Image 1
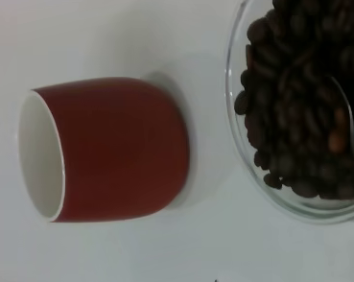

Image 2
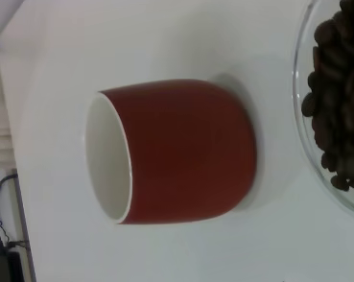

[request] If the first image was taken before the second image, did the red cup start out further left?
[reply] yes
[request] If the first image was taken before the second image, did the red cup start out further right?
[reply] no
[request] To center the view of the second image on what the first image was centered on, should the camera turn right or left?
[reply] right
